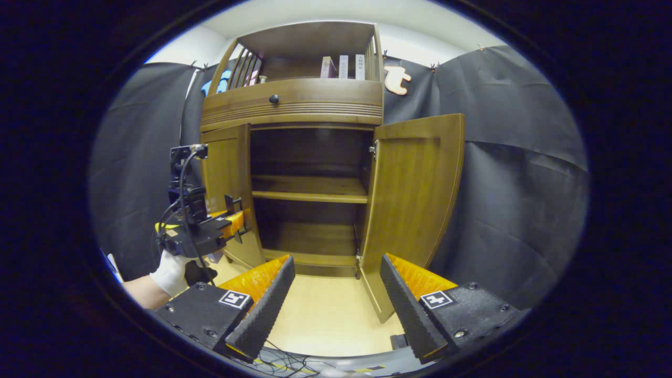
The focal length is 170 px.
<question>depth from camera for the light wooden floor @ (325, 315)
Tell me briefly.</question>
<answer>38.8cm from the camera.</answer>
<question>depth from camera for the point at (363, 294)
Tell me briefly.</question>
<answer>48.8cm from the camera.</answer>
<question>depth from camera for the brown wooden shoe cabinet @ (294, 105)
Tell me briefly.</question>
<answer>36.0cm from the camera.</answer>
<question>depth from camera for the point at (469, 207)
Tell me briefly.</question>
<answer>67.9cm from the camera.</answer>
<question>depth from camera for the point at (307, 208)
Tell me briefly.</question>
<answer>80.3cm from the camera.</answer>
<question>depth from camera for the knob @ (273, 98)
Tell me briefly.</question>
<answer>33.7cm from the camera.</answer>
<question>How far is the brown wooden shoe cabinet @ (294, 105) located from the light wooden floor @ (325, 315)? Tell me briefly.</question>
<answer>Close to 69.1cm.</answer>
